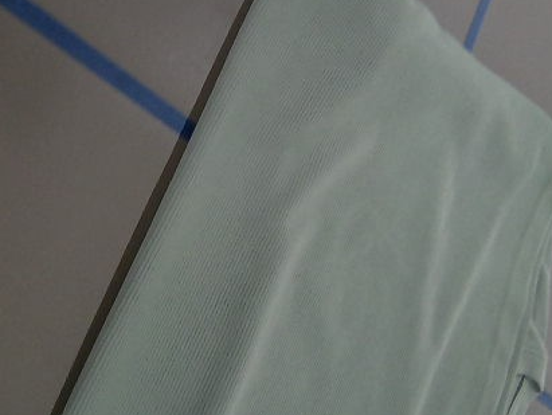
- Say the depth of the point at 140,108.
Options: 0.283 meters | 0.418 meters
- 0.283 meters
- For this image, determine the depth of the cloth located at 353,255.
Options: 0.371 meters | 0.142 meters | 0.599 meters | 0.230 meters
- 0.371 meters
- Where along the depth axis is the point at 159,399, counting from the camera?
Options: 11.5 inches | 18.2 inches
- 11.5 inches
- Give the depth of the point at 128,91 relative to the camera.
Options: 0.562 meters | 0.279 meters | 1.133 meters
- 0.279 meters
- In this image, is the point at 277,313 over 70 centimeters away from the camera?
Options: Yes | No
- No
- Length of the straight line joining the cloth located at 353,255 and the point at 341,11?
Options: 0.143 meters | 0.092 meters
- 0.143 meters
